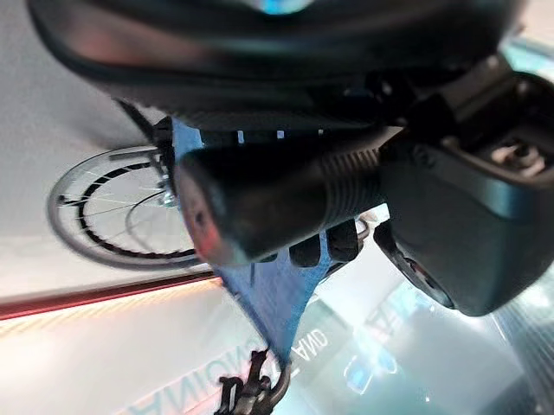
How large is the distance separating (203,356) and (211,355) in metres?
0.03

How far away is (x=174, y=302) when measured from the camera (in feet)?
3.74

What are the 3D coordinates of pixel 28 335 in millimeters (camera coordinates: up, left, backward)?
(-360, 774, -757)

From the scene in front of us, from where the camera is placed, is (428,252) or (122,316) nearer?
(428,252)

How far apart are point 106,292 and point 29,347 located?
230 mm

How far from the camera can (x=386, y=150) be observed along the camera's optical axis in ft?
0.23

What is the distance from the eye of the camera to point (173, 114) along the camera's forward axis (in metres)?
0.07

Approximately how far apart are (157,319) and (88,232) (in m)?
0.50

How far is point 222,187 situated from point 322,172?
2.9 centimetres

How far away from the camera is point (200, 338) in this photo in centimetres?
107.1

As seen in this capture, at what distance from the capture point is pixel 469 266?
0.209ft

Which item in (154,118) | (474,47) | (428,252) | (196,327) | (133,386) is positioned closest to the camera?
(474,47)

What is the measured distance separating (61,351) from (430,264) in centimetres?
108.8

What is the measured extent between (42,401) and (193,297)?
1.962 ft

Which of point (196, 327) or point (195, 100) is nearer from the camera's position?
point (195, 100)

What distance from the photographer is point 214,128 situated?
74mm

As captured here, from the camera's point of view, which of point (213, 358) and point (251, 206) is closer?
point (251, 206)

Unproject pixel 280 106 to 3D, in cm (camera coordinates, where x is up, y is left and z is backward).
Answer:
(2.5, 0.2, -6.0)

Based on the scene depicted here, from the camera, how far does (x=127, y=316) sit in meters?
0.97

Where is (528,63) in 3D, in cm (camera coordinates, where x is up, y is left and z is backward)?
(75.4, -119.0, -129.2)

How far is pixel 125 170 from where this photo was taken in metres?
0.63

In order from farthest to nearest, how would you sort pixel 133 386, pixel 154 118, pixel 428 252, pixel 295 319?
pixel 133 386, pixel 154 118, pixel 295 319, pixel 428 252

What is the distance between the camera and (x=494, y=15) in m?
0.05
